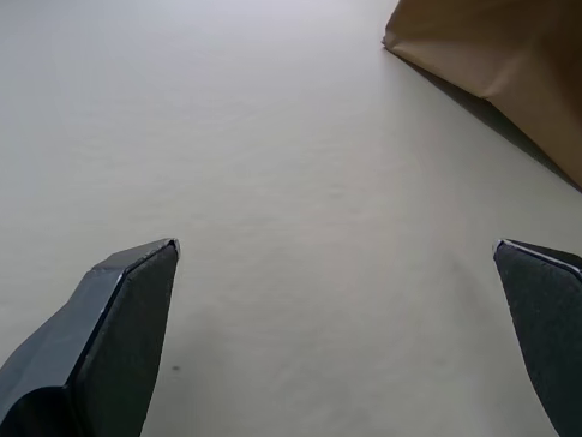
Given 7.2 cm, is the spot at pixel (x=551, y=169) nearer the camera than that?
No.
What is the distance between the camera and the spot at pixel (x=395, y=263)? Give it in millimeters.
Roughly 135 mm.
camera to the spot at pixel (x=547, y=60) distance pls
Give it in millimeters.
Roughly 169 mm.
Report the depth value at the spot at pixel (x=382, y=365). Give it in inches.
Roughly 4.5 in.
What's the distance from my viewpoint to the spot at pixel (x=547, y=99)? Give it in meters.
Roughly 0.169 m.
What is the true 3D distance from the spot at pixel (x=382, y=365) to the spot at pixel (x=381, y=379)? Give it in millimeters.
Roughly 4 mm.
